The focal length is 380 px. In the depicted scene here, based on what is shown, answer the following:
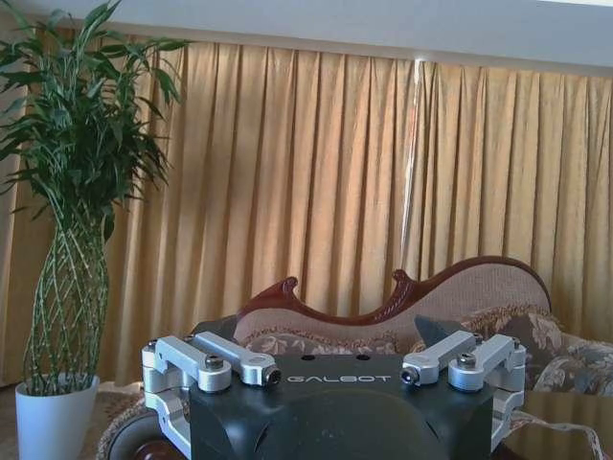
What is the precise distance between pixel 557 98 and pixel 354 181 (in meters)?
1.545

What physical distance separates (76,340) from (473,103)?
9.035ft

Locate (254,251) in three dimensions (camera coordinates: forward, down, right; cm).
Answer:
(249.8, 10.9, -35.2)

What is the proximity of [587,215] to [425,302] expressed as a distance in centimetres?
154.2

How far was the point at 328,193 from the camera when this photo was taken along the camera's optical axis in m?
2.486

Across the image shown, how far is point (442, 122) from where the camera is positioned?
2555mm

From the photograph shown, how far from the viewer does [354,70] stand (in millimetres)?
2525

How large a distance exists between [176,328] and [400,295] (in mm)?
1424

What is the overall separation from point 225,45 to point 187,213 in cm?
114.1

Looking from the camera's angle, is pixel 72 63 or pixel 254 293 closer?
pixel 72 63

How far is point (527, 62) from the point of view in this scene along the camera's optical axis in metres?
2.456

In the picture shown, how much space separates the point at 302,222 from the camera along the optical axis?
97.73 inches

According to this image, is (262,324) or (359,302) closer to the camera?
(262,324)

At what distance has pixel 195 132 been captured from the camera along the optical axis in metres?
2.474

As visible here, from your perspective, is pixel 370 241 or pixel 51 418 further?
pixel 370 241

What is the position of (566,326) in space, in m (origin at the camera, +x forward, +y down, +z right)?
(2.481, 0.605, 1.717)

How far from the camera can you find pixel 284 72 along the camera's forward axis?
98.65 inches

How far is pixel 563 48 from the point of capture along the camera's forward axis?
6.998ft

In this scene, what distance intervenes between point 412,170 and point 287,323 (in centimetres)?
135.2

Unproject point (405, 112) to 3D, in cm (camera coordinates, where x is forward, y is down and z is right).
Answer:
(251.7, -81.8, 65.5)

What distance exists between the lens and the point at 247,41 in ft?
8.061
